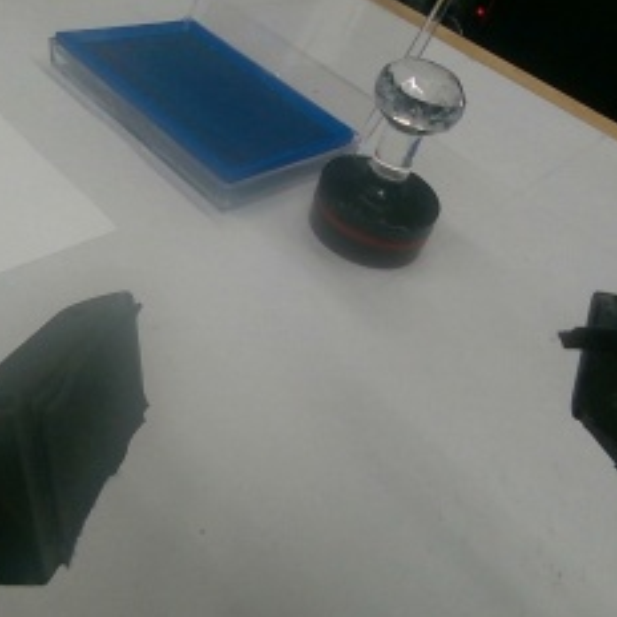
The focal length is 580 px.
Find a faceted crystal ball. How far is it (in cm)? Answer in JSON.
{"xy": [421, 99], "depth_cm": 20.3}
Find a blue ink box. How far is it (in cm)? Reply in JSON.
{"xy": [232, 128], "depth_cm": 26.4}
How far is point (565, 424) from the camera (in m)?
0.210
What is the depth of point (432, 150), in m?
0.332
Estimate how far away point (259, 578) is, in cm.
14.5
